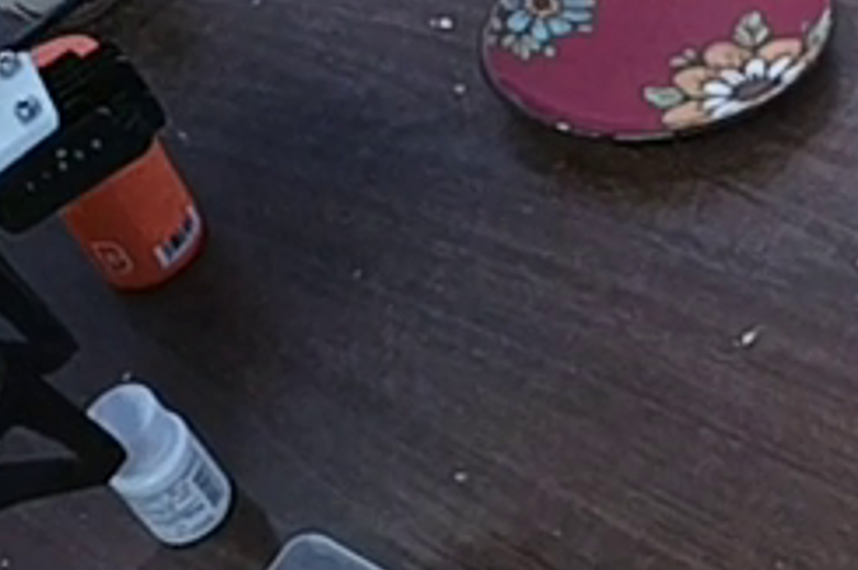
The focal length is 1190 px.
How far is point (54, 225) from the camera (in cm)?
57.1
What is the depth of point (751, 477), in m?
0.377
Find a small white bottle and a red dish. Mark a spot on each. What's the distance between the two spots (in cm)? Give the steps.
Small white bottle: pixel (166, 484), depth ≈ 40.3 cm
Red dish: pixel (663, 29), depth ≈ 50.9 cm
Offset across the image ≈ 27.9 cm
Depth offset = 50.9 - 40.3 = 10.6 cm
Straight-line distance = √(offset across the image² + depth offset²) = √(27.9² + 10.6²) = 29.8 cm
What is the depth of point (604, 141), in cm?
48.7
